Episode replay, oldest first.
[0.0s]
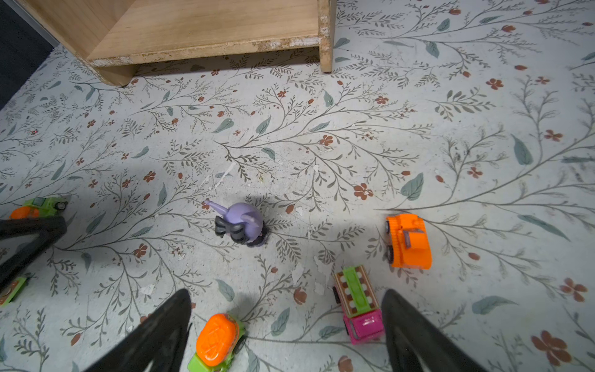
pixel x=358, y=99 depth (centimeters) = 27.8
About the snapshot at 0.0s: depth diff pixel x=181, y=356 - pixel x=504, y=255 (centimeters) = -9.3
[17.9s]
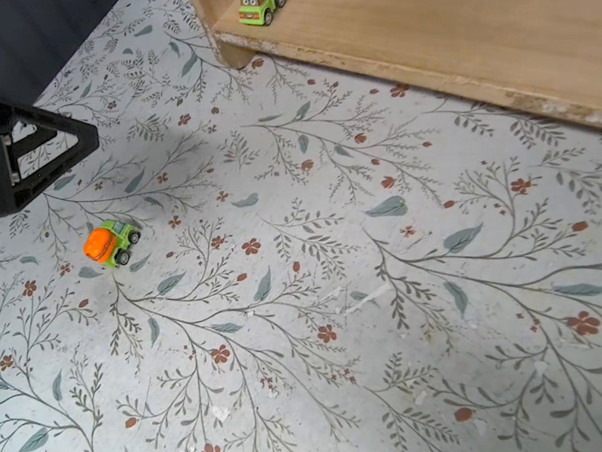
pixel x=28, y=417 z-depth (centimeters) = 33.6
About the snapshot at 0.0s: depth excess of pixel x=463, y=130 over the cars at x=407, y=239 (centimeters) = 6.3
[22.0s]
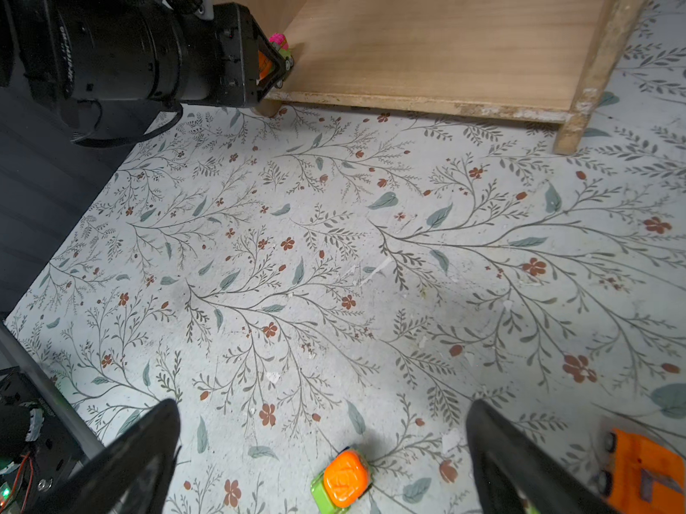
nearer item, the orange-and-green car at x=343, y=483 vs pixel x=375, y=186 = orange-and-green car at x=343, y=483
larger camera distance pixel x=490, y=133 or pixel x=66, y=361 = pixel x=66, y=361
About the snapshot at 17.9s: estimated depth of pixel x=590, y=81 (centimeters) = 30.7
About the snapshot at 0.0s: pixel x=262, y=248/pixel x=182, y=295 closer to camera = pixel x=182, y=295
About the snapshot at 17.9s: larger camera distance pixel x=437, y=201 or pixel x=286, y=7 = pixel x=286, y=7
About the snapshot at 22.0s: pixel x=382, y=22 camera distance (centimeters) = 35.2
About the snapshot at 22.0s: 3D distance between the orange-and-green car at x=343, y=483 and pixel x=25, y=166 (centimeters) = 70.7
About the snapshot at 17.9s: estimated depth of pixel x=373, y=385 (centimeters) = 29.7
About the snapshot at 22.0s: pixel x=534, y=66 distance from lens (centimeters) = 25.7
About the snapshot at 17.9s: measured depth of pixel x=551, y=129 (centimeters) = 37.5
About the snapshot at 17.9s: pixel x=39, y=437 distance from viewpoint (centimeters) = 32.4
